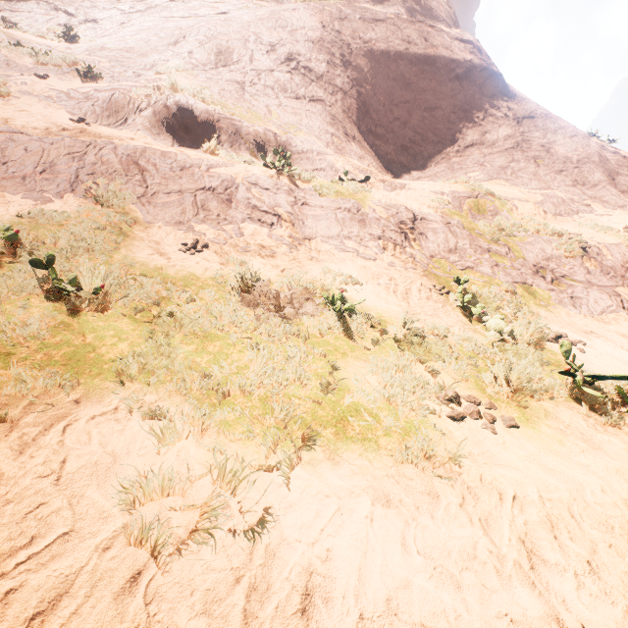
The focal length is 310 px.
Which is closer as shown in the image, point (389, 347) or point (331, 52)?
point (389, 347)

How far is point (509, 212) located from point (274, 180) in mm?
7364

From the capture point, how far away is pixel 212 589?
56.4 inches

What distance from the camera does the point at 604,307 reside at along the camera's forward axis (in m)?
7.46

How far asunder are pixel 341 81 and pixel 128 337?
1407 centimetres

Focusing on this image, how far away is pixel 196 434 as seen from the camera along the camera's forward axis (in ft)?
7.21

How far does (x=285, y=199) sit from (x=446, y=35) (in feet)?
51.5

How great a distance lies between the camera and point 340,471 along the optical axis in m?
2.20

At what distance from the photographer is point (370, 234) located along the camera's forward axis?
7.11 metres

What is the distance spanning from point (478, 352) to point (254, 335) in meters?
3.17

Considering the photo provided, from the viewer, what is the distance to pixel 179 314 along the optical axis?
3.47 m

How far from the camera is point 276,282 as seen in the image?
5.19 m

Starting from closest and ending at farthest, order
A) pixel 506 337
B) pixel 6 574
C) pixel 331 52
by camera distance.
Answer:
pixel 6 574 < pixel 506 337 < pixel 331 52

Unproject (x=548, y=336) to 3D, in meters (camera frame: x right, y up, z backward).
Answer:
(3.90, -0.37, -5.23)

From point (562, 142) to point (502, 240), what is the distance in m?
10.2

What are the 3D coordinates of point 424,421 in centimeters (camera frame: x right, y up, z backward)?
(100, -98, -286)

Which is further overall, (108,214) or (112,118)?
(112,118)

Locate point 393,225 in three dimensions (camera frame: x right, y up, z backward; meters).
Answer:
(1.91, 2.12, -7.48)

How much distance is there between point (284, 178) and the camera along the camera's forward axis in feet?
24.1

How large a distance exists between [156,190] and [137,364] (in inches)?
195

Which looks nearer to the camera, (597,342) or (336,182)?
(597,342)

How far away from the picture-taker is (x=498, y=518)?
2.11 m

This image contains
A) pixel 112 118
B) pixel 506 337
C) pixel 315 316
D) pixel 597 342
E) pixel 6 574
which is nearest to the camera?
pixel 6 574
